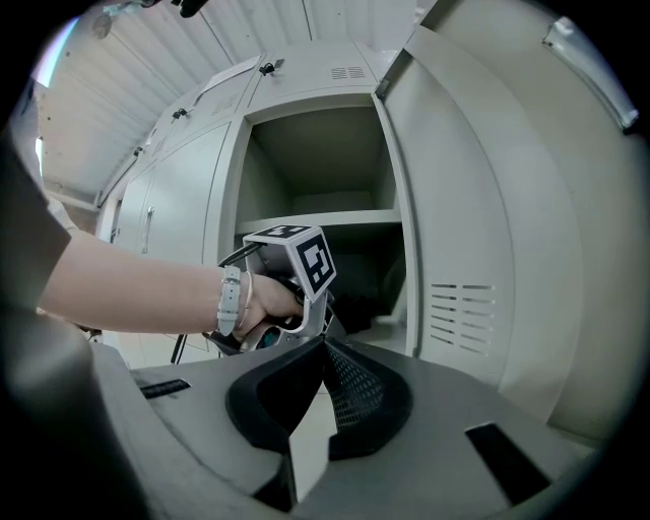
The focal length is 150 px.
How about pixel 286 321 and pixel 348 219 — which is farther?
pixel 348 219

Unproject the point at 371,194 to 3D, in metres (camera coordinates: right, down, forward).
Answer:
(0.176, -0.245, 0.549)

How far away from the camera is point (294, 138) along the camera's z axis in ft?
0.942

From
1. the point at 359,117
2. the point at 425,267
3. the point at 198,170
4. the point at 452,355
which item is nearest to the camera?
the point at 452,355

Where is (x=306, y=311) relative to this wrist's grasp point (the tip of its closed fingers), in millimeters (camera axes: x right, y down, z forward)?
(-11, -3, 33)

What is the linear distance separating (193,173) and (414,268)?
383 millimetres

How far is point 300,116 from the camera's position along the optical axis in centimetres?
22.4

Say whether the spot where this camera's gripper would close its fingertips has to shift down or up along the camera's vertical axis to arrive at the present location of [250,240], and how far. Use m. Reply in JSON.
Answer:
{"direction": "up", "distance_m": 0.072}

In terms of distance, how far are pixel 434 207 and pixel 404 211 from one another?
0.111 feet

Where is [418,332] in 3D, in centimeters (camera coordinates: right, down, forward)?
(11.0, 8.7, 15.4)

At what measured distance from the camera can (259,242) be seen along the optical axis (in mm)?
146

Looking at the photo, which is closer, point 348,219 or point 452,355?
point 452,355

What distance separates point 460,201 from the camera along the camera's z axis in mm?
102

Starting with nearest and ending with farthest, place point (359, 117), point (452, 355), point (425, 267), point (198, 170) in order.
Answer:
point (452, 355), point (425, 267), point (198, 170), point (359, 117)

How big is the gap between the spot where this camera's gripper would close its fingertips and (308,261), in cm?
6.4

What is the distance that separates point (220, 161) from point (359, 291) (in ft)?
1.745

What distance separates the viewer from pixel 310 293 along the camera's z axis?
0.141 m

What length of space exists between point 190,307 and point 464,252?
0.768 ft

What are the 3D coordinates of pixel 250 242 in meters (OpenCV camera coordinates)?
(-0.078, -0.017, 0.150)

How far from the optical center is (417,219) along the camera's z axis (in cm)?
15.8

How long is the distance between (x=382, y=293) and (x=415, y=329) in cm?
33.0

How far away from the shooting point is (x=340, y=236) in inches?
11.79

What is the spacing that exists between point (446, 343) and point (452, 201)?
0.442 ft

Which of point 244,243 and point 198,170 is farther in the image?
point 198,170

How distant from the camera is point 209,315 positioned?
11.0 cm

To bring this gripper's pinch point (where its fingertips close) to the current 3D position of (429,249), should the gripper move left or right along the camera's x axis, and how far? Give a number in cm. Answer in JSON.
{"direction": "right", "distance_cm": 11.8}

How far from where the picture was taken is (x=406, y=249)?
15.9 centimetres
